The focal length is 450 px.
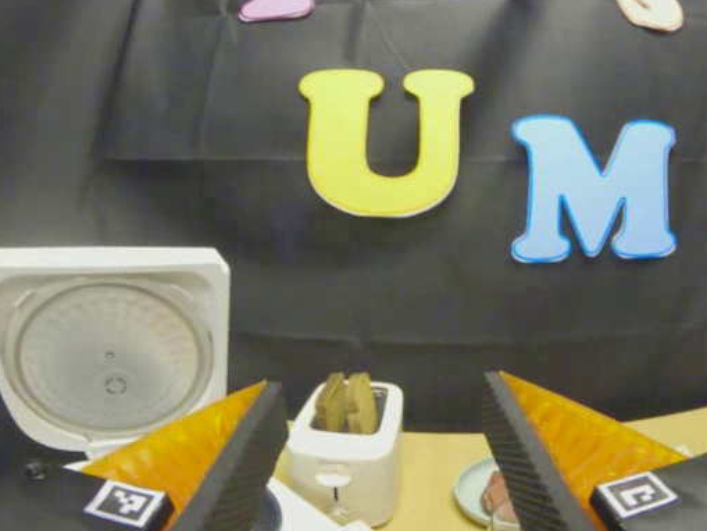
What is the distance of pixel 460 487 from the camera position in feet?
2.015

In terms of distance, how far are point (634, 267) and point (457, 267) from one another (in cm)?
37.2

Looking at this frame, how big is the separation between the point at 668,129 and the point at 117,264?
993mm

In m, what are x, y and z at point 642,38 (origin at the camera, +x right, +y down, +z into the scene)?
(0.642, -0.536, 0.695)

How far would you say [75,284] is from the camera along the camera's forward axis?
34.1cm

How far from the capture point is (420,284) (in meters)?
0.870

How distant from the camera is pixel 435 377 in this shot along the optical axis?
0.891m

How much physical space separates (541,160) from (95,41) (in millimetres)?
1091

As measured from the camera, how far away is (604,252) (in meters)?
0.783

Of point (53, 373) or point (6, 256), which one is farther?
point (53, 373)

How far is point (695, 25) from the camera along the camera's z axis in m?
0.649

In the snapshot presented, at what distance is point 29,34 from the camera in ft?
2.133

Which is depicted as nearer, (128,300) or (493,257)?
(128,300)

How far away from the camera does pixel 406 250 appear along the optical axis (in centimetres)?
86.6

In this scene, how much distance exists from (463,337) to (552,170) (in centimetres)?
41.7

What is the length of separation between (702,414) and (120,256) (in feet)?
3.522

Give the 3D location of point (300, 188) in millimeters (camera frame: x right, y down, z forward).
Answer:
(-108, -176, 881)

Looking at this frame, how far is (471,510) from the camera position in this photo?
53.9 centimetres

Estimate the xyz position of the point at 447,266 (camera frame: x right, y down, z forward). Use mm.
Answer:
(184, 4, 855)

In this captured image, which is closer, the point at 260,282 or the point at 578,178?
the point at 578,178

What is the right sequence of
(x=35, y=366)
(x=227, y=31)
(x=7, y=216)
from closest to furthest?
(x=35, y=366)
(x=7, y=216)
(x=227, y=31)

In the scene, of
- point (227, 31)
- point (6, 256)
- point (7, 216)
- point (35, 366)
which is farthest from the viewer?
point (227, 31)

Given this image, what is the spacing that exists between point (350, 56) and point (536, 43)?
40.5cm
